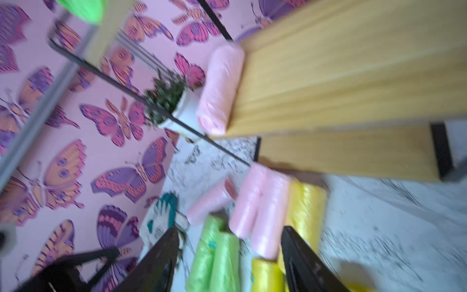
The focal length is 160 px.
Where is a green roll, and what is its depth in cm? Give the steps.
Position in the image: (226, 277)
Endpoints: (214, 262), (238, 262)
Span in pixels = 238 − 214 = 24 px
Real span ≈ 4.8 cm
Depth = focal length × real span / span in pixels = 160 × 4.8 / 24 = 32.0 cm
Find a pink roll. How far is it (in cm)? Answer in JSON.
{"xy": [242, 219], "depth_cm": 33.1}
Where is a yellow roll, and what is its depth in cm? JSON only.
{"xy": [309, 197], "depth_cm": 26.1}
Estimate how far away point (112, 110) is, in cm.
59.1
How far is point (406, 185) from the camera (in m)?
0.233
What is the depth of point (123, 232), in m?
0.594
